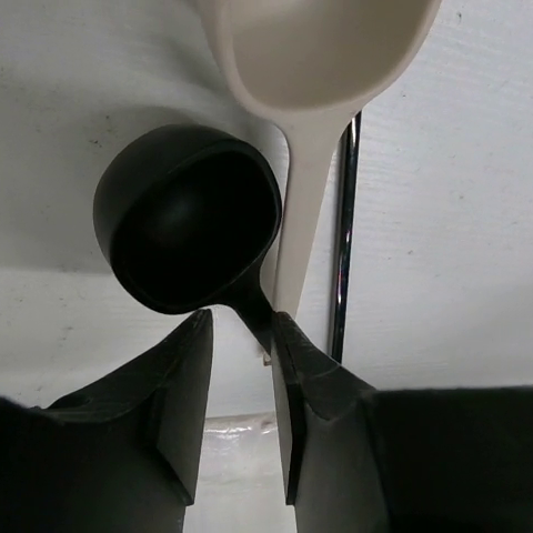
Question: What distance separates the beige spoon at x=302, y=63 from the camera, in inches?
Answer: 3.6 inches

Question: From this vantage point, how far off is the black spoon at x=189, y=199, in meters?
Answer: 0.114 meters

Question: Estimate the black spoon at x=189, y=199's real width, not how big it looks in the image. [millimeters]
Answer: 47 millimeters

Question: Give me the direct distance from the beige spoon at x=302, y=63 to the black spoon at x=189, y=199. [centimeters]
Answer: 4.3 centimeters

